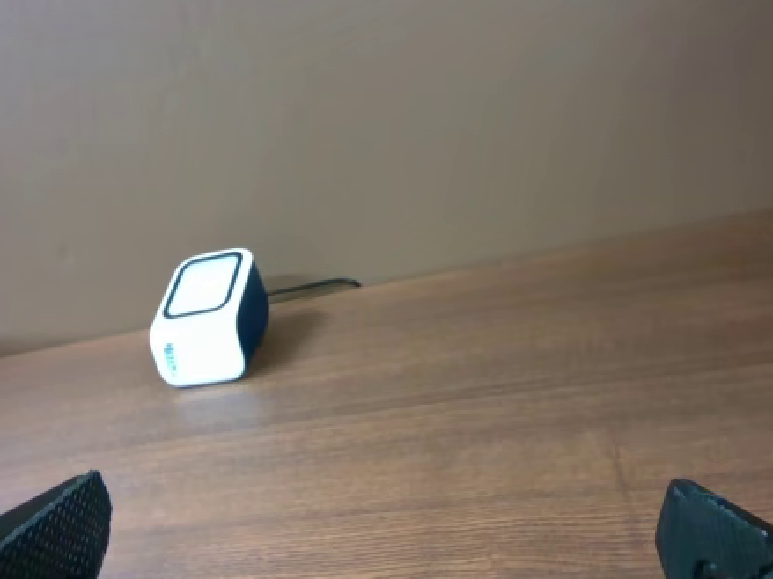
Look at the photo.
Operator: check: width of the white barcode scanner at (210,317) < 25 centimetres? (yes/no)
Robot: yes
